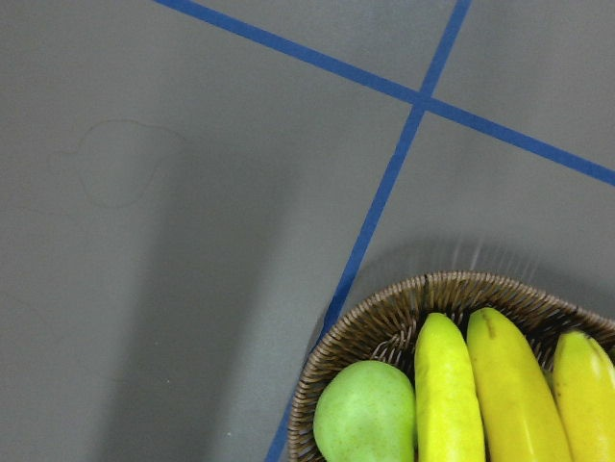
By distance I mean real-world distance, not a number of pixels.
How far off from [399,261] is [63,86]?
0.944 ft

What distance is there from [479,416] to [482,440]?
0.042 feet

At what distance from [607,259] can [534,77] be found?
14.9 cm

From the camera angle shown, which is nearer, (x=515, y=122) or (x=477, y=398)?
(x=477, y=398)

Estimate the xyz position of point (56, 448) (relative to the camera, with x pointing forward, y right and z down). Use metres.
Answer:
(0.353, -0.201, 0.175)

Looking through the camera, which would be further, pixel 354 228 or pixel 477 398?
pixel 354 228

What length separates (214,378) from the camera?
347mm

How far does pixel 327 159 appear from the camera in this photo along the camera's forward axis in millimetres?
336

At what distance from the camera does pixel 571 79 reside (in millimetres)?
329

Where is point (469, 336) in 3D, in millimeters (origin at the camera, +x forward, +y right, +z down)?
(299, 109, 72)

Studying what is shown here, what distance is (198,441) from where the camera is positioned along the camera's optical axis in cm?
35.0

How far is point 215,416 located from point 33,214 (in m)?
0.212

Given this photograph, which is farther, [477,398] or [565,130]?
[565,130]

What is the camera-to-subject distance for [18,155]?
1.113ft

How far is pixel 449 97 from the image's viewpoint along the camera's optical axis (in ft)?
1.087

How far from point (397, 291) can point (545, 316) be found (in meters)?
0.107

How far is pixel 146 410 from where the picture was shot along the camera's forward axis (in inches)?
13.77

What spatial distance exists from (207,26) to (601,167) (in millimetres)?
314

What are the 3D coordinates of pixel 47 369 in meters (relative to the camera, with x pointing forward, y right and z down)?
(0.349, -0.206, 0.110)

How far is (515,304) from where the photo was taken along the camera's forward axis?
1.023ft

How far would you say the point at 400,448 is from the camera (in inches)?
10.36
